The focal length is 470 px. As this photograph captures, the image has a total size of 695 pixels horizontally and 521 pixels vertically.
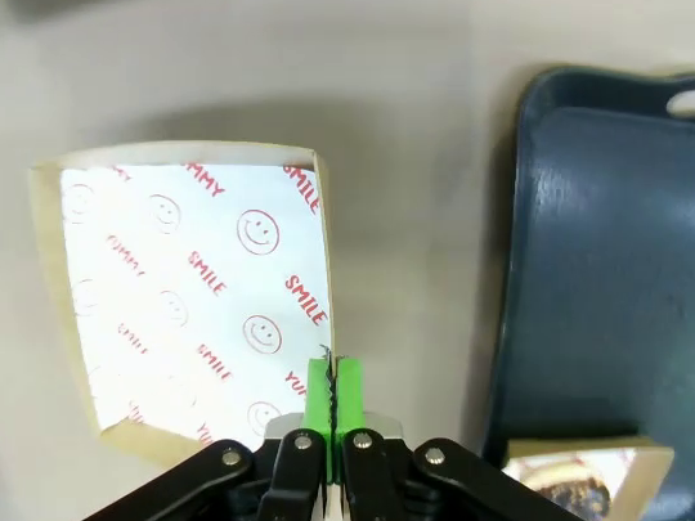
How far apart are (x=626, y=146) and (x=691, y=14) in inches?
4.09

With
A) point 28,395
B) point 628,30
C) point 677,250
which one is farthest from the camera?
point 28,395

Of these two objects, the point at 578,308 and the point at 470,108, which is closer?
the point at 470,108

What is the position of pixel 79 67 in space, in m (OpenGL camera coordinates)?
(-0.162, 0.118, -0.234)

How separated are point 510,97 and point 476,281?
0.10 metres

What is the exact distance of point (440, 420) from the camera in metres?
0.29

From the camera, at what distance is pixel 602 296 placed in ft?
0.83

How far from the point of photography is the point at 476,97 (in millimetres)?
229

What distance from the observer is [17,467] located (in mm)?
351

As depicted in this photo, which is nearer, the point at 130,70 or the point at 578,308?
the point at 130,70

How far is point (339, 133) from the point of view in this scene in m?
0.24

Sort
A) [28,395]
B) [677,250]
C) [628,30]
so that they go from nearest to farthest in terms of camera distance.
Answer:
[628,30], [677,250], [28,395]

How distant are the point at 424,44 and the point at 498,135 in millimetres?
62

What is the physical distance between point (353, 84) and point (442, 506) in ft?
0.67

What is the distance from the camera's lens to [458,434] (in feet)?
0.97

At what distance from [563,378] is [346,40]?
0.24 m

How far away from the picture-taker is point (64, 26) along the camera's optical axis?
0.23 meters

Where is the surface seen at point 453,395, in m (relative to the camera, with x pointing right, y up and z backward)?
(0.069, -0.087, -0.286)

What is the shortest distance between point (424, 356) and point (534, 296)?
0.08 meters

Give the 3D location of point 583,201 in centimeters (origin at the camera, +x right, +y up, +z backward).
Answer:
(13.2, 3.3, -23.7)

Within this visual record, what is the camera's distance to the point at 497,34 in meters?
0.22

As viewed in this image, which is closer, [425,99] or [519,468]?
[425,99]

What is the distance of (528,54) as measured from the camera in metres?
0.22
